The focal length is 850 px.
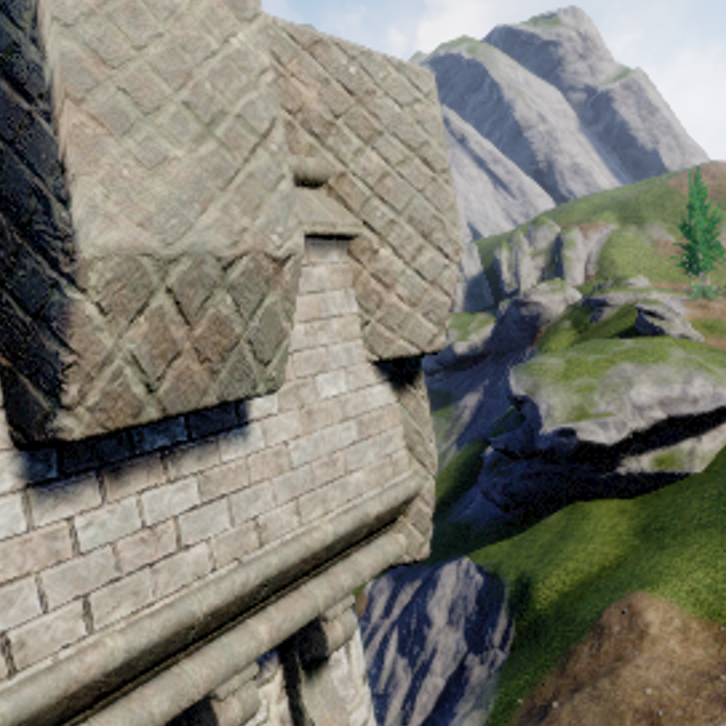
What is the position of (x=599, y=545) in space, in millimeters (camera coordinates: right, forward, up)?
(10720, 39821, -8355)

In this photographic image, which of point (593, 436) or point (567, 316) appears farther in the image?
point (567, 316)

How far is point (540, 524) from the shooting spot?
44.7 metres

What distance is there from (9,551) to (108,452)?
0.58 m

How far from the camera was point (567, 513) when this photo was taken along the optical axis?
44242 mm

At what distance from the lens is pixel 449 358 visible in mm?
75751

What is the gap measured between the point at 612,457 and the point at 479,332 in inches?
1338

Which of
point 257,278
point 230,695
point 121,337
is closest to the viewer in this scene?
point 121,337

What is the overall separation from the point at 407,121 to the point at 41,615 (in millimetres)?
3728

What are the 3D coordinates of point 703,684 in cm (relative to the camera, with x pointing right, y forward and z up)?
(1159, 3001, -1101)

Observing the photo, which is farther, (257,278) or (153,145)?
(257,278)

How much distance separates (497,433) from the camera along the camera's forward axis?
4833 cm

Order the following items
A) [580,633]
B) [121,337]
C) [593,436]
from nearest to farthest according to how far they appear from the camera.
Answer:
[121,337] → [580,633] → [593,436]

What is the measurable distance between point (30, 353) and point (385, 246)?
2907mm

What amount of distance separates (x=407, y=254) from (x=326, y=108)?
103cm

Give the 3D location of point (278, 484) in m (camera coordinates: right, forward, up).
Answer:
(-0.44, 4.35, -0.62)

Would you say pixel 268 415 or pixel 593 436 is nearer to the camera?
pixel 268 415

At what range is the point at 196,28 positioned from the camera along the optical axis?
3.37 metres

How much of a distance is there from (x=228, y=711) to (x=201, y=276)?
210 cm

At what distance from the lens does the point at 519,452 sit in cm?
4653

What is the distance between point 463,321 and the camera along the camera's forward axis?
79032mm

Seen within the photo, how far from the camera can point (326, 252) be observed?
5.09 metres

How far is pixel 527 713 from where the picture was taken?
33.1 metres
